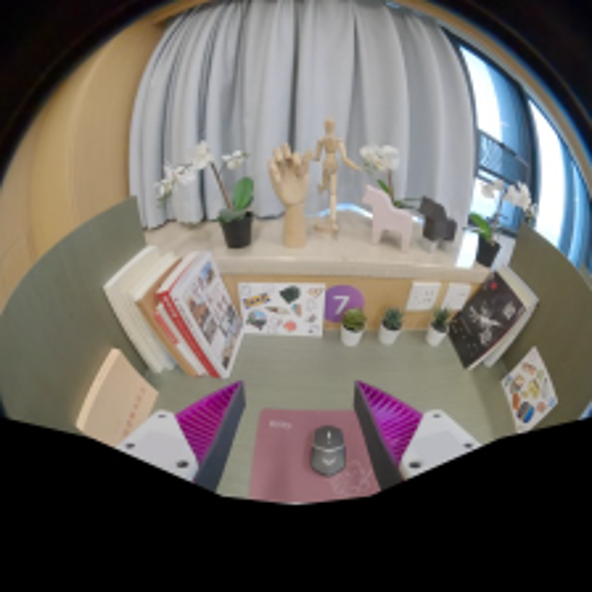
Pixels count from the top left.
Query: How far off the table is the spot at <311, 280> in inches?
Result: Its height is 6.2 inches.
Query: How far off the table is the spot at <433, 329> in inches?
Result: It's 2.2 inches up.
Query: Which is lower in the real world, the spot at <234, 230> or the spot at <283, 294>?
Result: The spot at <283, 294> is lower.
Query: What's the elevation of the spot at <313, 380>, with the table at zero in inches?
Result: Its height is 0.0 inches.
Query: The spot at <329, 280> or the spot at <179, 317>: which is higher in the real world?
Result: The spot at <179, 317> is higher.
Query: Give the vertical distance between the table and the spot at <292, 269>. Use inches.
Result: It's 7.4 inches up.
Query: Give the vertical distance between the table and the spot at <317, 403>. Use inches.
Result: It's 0.0 inches up.
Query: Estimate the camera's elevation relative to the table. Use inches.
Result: It's 17.7 inches up.
